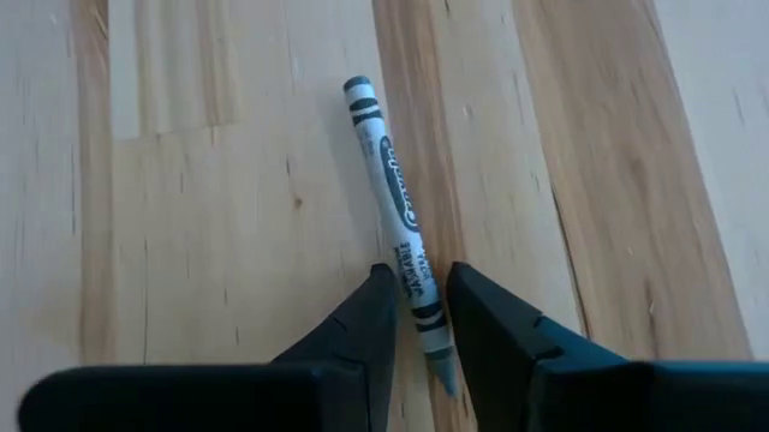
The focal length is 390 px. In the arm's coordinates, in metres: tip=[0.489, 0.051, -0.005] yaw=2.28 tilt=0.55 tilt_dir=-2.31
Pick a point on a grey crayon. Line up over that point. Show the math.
Grey crayon: pixel (397, 216)
Spot straight below the gripper: (429, 282)
Offset right in the picture ~ -0.008 m
Offset up in the picture ~ 0.018 m
Picture right, in the arm's axes = (cos(yaw), sin(yaw)) = (cos(2.28), sin(2.28)) = (-0.651, 0.759)
Picture up, in the arm's axes = (-sin(yaw), cos(yaw)) = (-0.759, -0.651)
Move = offset right * picture right + offset up * picture up = -0.008 * (-0.651, 0.759) + 0.018 * (-0.759, -0.651) = (-0.008, -0.018) m
Goal = tip + move = (0.489, 0.051) + (-0.008, -0.018) = (0.481, 0.033) m
Length of the move = sqrt((-0.008)**2 + (-0.018)**2) = 0.01970 m
Lined up before the move (within 0.02 m)? 0.01970 < 0.02, so yes
